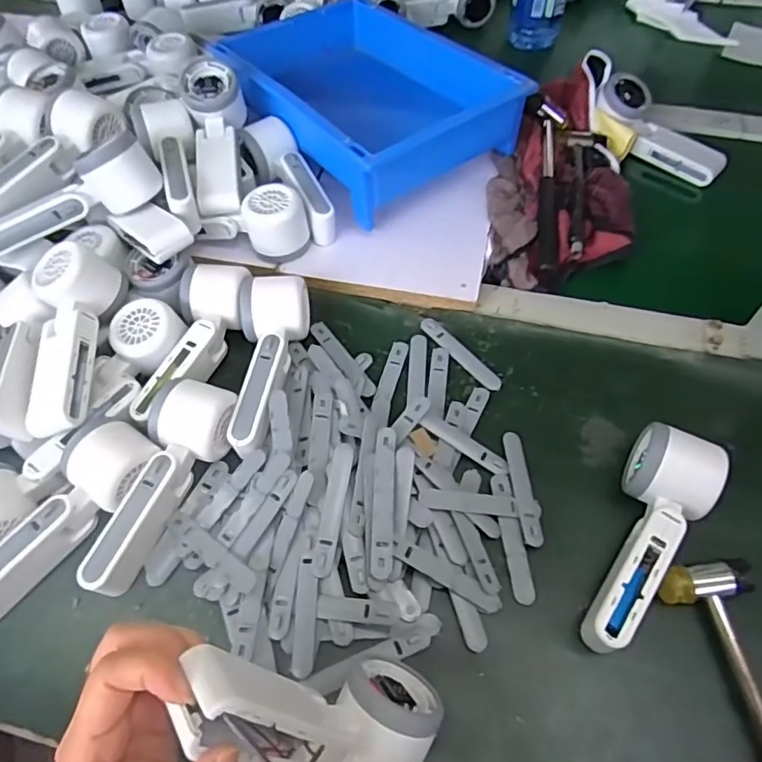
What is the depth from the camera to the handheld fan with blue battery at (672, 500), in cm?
39.4
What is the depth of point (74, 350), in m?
0.433
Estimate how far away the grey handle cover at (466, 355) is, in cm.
50.8
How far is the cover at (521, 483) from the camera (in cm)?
43.1
